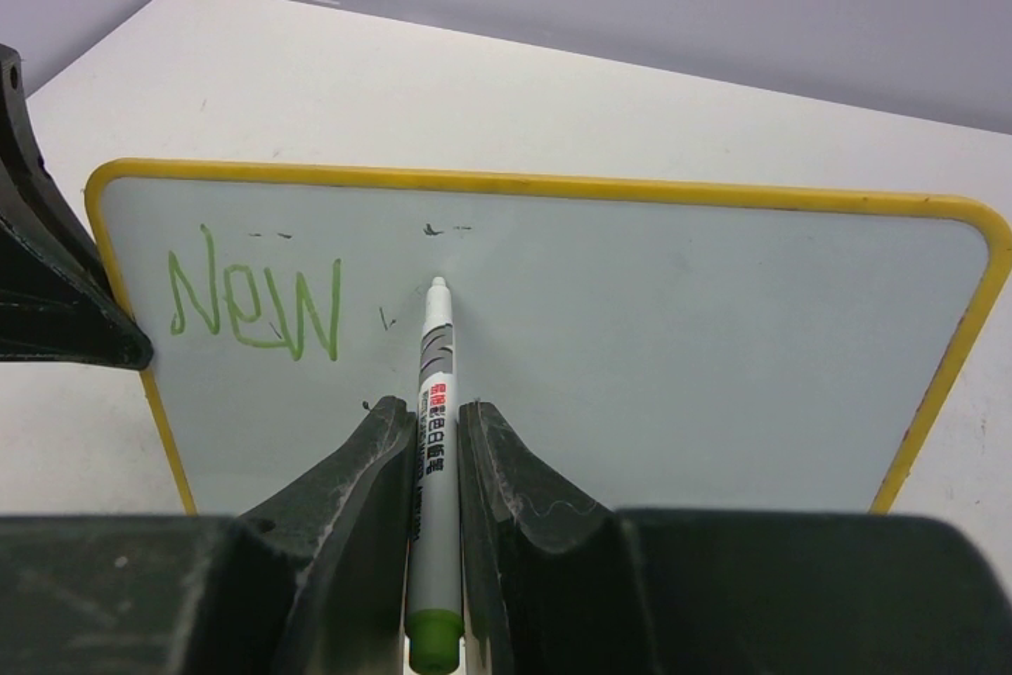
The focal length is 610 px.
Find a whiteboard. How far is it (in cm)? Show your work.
Position in the image: (714, 331)
Endpoints: (150, 335), (960, 364)
Size in the image = sqrt((960 - 150)**2 + (364 - 335)**2) = 811 px
True size ~ 29.4 cm
Distance from the camera = focal length * true size / size in the image = 610 * 29.4 / 811 = 22.1 cm
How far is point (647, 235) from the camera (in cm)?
19.4
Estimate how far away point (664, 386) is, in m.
0.219
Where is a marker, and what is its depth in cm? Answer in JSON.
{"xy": [433, 622], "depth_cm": 9.1}
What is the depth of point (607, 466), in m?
0.241
